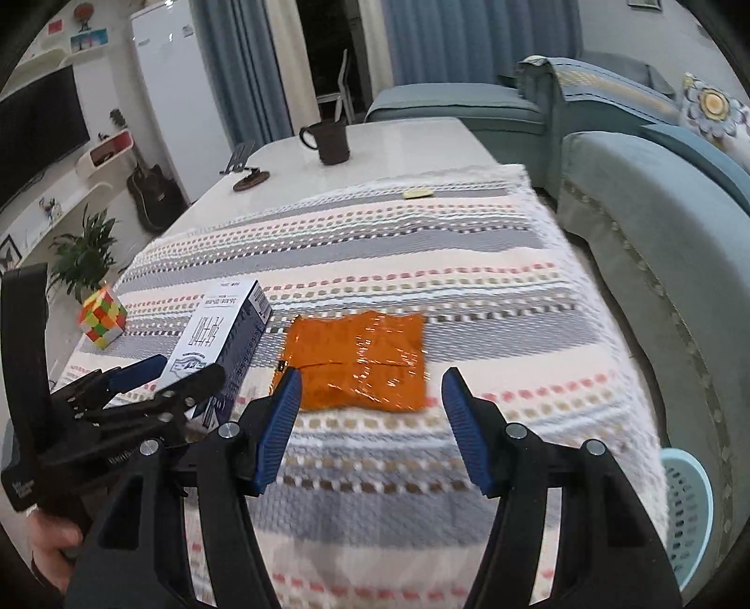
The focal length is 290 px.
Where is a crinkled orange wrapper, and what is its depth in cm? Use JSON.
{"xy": [361, 361], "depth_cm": 19.2}
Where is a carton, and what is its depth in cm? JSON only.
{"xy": [221, 333], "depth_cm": 19.9}
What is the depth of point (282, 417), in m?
0.090
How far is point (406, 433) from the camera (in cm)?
16.6
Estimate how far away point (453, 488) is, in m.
0.136
